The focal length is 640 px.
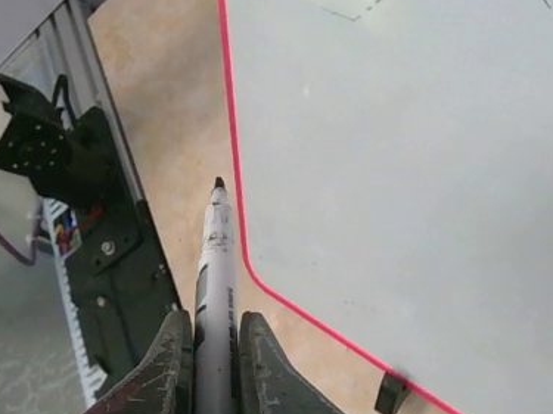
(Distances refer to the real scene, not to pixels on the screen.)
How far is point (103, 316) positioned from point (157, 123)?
20.7 cm

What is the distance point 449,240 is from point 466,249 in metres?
0.011

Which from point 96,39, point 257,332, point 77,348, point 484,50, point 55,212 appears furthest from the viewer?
point 96,39

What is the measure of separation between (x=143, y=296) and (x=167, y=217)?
0.264 ft

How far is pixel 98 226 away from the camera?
2.147 feet

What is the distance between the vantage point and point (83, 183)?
0.630 metres

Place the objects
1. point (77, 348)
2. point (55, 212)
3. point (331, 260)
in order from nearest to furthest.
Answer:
1. point (331, 260)
2. point (77, 348)
3. point (55, 212)

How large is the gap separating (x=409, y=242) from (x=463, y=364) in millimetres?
79

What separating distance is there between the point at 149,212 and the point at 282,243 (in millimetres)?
221

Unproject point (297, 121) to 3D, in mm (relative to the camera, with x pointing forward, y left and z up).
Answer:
(386, -12, 51)

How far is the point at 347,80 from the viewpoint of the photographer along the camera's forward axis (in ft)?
1.120

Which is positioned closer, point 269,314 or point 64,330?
point 269,314

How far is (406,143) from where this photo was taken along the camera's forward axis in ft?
1.080

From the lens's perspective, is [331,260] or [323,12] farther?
[331,260]

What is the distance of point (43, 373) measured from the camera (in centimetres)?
63.0

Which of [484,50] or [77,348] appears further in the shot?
[77,348]

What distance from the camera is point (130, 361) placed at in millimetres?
563

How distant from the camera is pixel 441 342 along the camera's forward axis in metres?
0.373

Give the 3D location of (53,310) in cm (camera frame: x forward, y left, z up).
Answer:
(65.2, 23.4, -10.8)

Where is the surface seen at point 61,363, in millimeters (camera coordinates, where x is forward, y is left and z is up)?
(620, 216, -157)

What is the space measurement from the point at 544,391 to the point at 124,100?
533mm

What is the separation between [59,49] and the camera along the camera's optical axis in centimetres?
81.1

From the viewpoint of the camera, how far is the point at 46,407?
61.2 cm
